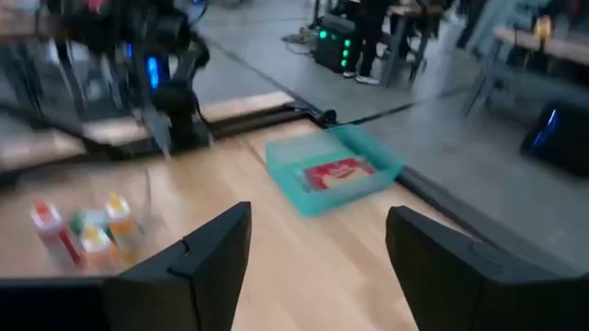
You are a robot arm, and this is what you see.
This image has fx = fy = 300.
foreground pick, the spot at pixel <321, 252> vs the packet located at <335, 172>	The spot at pixel <321, 252>
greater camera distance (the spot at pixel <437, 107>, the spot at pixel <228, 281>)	The spot at pixel <437, 107>
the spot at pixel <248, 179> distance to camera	64.9 centimeters
